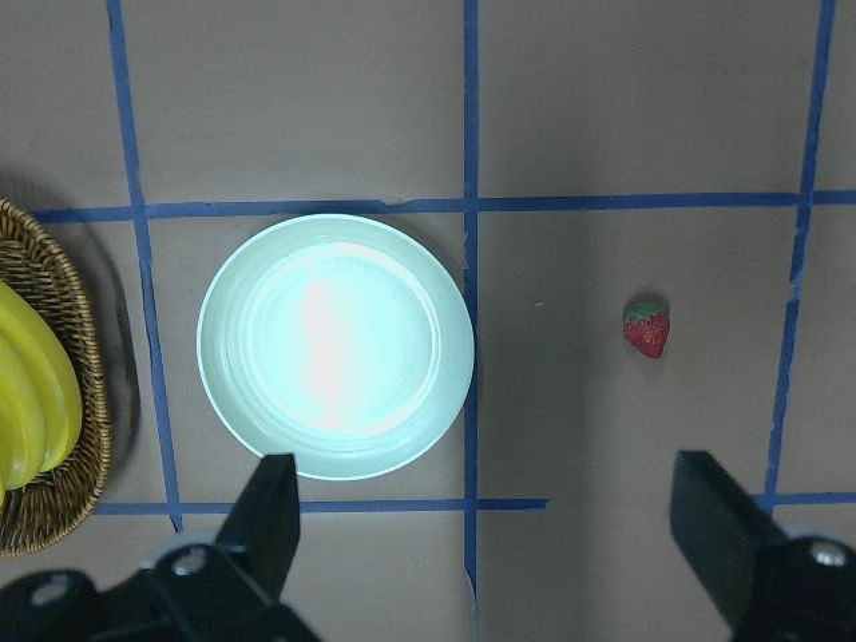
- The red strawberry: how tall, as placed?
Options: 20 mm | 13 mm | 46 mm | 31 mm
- 31 mm
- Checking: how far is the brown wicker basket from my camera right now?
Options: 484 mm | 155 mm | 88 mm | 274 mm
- 484 mm
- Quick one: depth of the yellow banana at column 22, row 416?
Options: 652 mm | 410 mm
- 410 mm
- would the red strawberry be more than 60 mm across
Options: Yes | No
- No
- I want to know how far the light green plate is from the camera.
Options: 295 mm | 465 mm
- 465 mm
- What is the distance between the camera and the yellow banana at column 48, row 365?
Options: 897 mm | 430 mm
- 430 mm
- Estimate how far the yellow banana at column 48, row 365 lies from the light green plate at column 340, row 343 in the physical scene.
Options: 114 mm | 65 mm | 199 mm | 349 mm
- 199 mm
